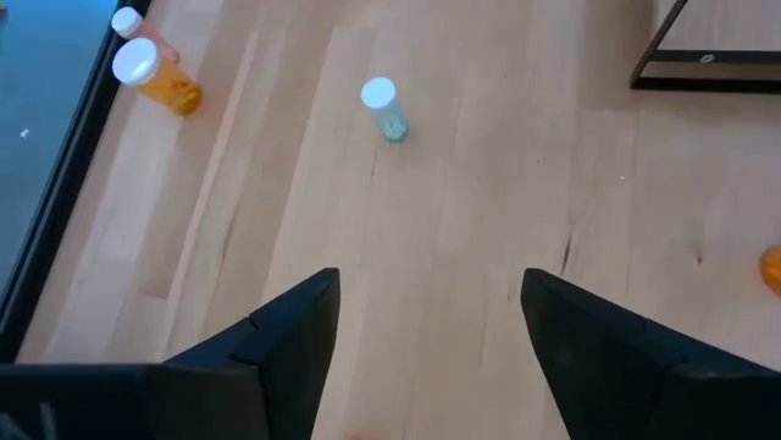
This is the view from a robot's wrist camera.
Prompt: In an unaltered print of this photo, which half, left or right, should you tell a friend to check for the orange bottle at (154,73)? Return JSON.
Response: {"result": "left"}

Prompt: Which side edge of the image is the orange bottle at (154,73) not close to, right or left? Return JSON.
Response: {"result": "right"}

